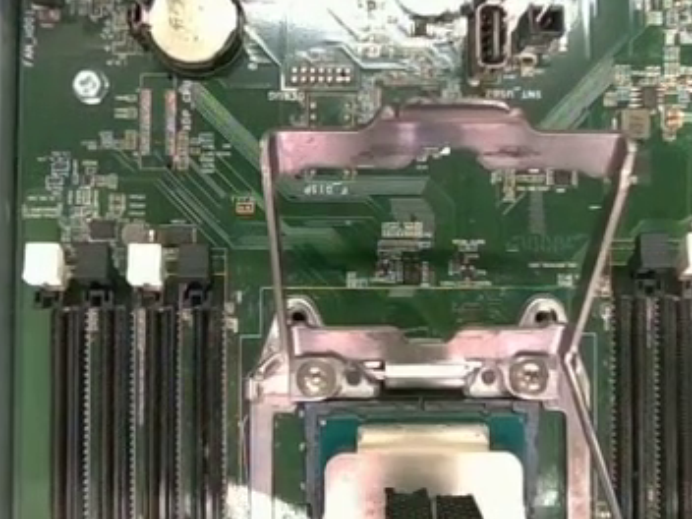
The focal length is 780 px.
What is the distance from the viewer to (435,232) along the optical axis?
0.587 ft

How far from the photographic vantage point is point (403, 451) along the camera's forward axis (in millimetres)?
171

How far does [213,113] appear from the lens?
7.07 inches

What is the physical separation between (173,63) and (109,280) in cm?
5.1

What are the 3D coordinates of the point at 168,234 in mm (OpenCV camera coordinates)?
(-40, -6, 180)

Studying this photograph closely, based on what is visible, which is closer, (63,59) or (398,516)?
(398,516)

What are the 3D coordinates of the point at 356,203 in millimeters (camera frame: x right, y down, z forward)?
(3, -13, 179)

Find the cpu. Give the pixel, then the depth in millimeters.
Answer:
(366, 480), 171 millimeters

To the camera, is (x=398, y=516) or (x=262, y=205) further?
(x=262, y=205)

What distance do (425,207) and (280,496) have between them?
7.3 centimetres

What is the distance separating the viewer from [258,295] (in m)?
0.179

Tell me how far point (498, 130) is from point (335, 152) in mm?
27

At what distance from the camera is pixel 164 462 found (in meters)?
0.178

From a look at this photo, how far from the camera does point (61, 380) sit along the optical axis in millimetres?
177

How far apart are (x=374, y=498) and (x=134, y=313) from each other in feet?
0.217

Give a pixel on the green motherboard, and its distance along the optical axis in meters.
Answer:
[348,44], 0.179 meters

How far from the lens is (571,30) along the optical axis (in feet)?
0.586

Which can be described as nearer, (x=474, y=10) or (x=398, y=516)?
(x=398, y=516)

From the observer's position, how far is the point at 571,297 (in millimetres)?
178
